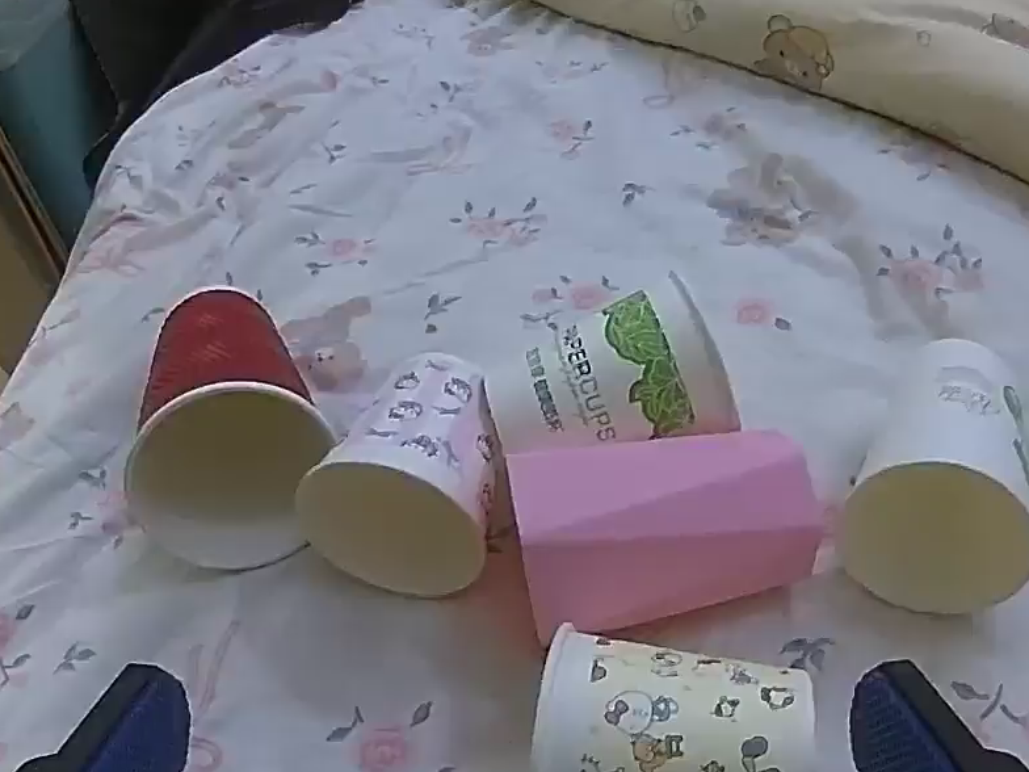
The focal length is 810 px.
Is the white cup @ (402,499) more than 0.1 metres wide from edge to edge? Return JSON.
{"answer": false}
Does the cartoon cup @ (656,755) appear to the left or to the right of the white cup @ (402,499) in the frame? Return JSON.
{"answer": "right"}
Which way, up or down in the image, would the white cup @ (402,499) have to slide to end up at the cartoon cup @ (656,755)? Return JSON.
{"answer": "down"}
